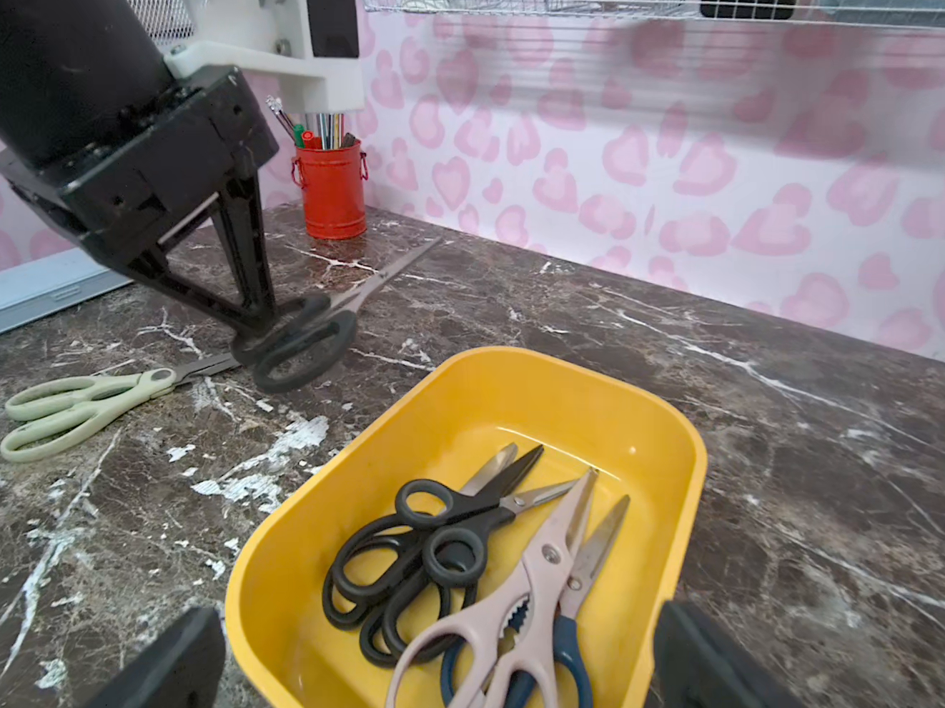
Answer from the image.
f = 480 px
The blue scissors at pixel 576,589 is how far from the camera? Report lengths in cm.
25.4 cm

What's the horizontal offset of the blue scissors at pixel 576,589 from the tool tip in this view? Report lengths in cm.
right by 7.5 cm

